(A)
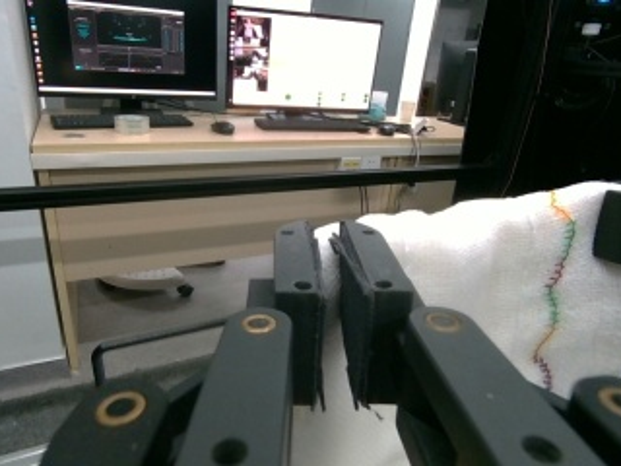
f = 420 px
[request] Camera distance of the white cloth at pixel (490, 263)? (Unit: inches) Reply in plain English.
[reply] The camera is 6 inches from the white cloth at pixel (490, 263).
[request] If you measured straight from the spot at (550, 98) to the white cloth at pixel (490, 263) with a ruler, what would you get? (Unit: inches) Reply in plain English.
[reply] Close to 56 inches.
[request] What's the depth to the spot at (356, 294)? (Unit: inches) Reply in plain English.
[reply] About 3 inches from the camera.
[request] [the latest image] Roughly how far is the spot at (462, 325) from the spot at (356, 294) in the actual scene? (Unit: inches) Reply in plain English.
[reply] Best guess: 1 inch.
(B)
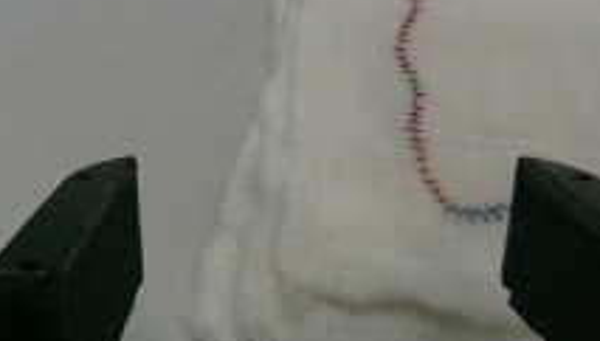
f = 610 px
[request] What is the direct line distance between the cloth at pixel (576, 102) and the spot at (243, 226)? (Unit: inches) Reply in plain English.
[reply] They're about 3 inches apart.
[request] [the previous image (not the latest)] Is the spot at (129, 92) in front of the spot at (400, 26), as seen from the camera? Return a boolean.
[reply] true
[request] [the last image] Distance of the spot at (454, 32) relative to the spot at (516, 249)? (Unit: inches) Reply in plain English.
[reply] Close to 3 inches.
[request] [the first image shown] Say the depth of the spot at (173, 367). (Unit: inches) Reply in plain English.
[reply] It's 55 inches away.
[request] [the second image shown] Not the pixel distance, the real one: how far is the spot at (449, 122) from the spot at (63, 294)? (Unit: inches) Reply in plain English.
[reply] Looks like 4 inches.
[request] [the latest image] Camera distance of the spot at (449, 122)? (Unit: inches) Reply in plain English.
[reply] 6 inches, roughly.
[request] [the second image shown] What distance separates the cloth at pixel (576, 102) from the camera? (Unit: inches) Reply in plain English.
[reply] Looks like 6 inches.
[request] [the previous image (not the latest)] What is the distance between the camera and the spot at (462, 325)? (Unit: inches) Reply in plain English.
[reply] I'd say 3 inches.
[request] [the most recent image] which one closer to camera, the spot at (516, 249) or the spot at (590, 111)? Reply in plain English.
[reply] Should be the spot at (516, 249).
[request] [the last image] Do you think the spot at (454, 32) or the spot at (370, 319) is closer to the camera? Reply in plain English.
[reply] Going with the spot at (370, 319).
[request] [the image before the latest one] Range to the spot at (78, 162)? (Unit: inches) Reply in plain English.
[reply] It's roughly 42 inches from the lens.
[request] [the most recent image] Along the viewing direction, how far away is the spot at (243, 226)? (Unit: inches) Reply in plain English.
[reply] Somewhere near 6 inches.
